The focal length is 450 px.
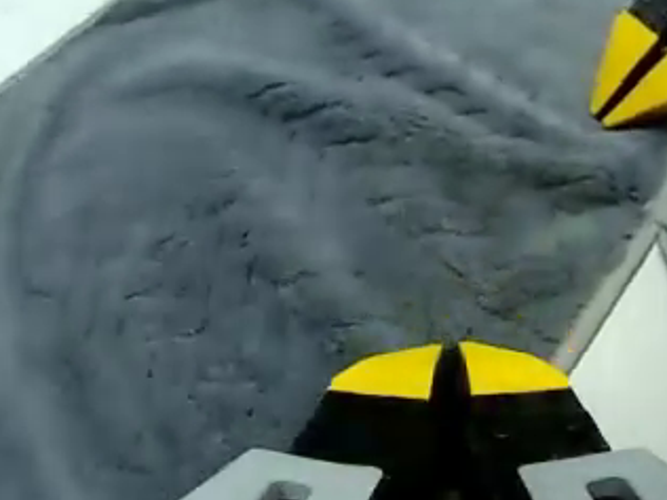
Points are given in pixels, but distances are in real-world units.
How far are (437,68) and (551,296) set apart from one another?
4.69 inches

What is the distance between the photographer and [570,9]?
208 mm

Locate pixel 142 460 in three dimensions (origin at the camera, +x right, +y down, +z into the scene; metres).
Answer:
(-0.064, 0.069, 0.123)

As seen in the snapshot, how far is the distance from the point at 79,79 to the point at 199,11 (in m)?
0.09

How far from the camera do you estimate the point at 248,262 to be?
0.15 metres

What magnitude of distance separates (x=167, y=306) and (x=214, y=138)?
0.08m

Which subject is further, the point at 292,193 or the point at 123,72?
the point at 123,72

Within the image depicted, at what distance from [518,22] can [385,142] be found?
117 millimetres

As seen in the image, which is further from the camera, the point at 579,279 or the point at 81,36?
the point at 81,36

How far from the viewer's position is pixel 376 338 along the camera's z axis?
13.4 centimetres

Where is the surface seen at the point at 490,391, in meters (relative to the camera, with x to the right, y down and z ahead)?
(0.030, 0.030, 0.086)

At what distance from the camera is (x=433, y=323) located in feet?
0.44

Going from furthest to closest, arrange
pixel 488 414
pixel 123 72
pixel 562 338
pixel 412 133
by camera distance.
1. pixel 123 72
2. pixel 412 133
3. pixel 562 338
4. pixel 488 414

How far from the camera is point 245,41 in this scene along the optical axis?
0.22 m

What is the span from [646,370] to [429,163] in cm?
10.9

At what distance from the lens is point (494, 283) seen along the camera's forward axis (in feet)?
0.45

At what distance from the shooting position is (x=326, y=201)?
16.3cm

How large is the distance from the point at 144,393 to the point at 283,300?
2.31 inches

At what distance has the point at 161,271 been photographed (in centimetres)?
15.7

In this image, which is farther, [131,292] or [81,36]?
[81,36]

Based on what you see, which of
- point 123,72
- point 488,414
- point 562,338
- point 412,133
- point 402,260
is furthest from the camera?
point 123,72

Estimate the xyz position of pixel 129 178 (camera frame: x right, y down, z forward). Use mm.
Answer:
(-91, -26, 181)

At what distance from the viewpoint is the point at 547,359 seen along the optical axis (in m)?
0.12
